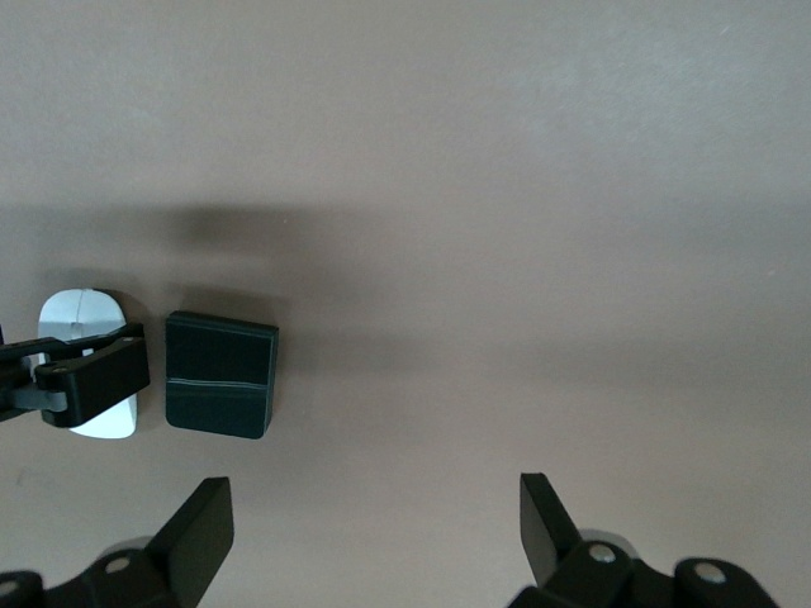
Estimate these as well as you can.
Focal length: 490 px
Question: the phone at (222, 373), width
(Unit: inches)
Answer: About 2.9 in, judging by the image.

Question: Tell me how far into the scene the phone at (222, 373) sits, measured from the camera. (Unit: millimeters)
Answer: The camera is 328 mm from the phone at (222, 373).

